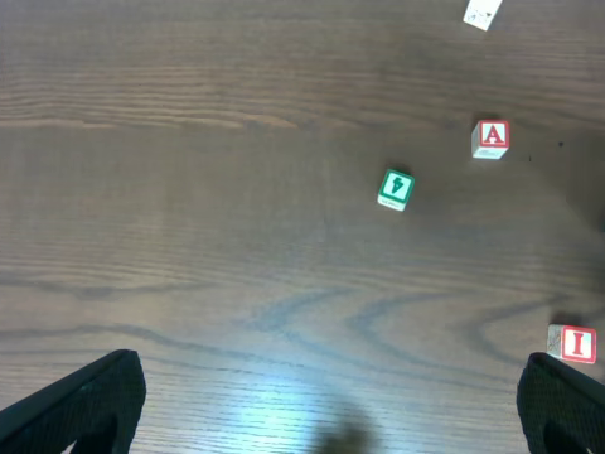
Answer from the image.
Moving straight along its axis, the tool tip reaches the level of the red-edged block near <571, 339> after 9 in.
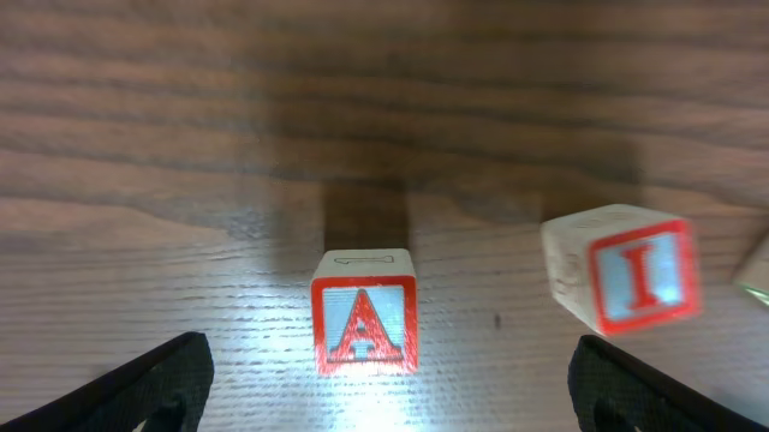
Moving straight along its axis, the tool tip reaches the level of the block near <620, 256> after 1 in.
